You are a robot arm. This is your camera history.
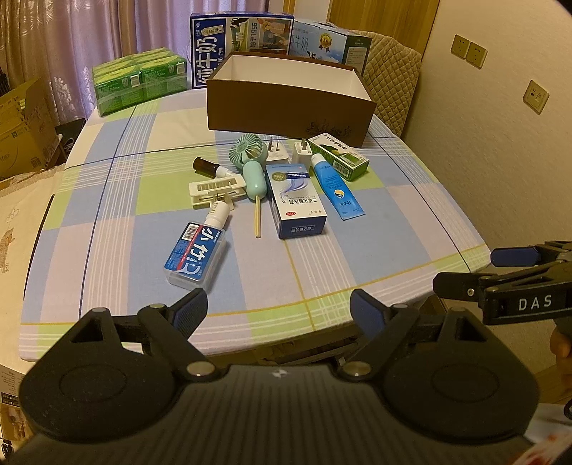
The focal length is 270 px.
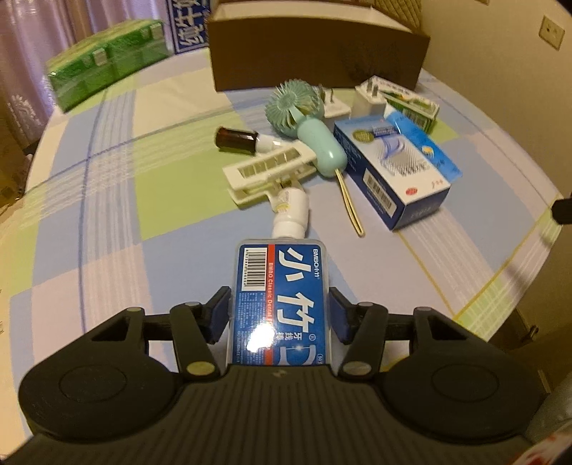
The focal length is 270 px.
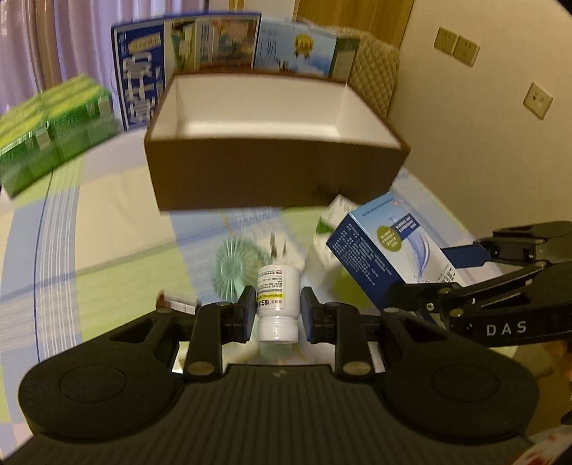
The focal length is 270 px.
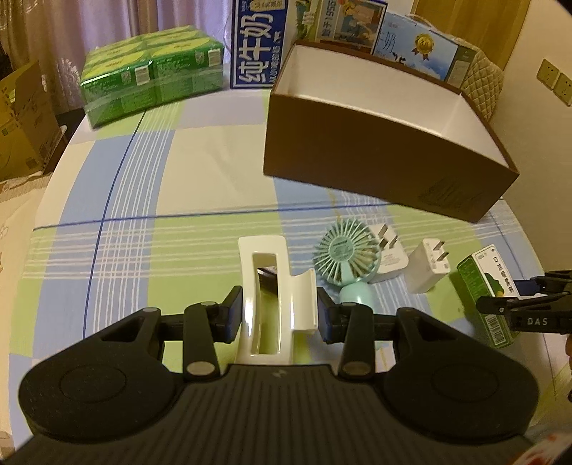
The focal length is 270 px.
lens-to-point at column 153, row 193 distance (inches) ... 12
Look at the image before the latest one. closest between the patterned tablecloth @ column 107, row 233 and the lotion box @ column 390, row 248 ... lotion box
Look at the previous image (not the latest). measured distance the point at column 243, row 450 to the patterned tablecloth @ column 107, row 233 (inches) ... 14
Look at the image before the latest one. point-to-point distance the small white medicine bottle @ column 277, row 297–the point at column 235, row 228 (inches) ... 9
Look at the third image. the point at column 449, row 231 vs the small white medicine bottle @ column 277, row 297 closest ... small white medicine bottle @ column 277, row 297
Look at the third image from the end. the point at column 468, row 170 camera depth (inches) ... 11
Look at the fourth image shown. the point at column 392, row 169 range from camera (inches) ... 12
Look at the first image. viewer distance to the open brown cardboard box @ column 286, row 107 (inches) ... 19
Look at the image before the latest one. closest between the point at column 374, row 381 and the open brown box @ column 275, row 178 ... point at column 374, row 381
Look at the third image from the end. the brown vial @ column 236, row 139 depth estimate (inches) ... 11
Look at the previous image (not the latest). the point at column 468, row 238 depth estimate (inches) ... 16
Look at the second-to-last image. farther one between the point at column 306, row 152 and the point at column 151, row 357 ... point at column 306, row 152
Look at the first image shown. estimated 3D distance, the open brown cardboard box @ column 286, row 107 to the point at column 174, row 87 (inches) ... 15
